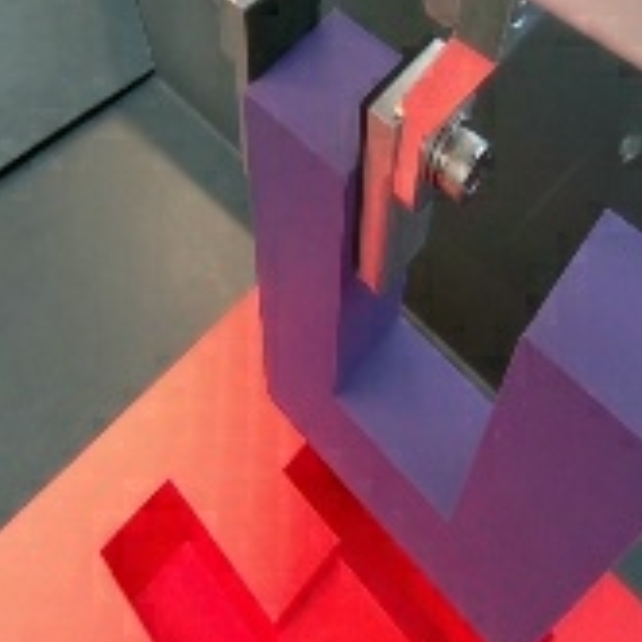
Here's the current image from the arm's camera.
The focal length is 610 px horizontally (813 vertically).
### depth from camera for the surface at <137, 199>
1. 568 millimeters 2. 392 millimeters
2. 392 millimeters

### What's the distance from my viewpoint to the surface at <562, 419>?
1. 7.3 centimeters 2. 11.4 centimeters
2. 11.4 centimeters

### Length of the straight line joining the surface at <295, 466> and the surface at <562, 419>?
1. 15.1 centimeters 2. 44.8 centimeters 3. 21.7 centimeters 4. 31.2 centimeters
1. 15.1 centimeters

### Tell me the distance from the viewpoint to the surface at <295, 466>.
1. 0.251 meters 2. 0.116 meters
1. 0.251 meters

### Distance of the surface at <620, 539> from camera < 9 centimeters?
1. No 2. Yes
1. No

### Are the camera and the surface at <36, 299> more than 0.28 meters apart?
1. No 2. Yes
2. Yes

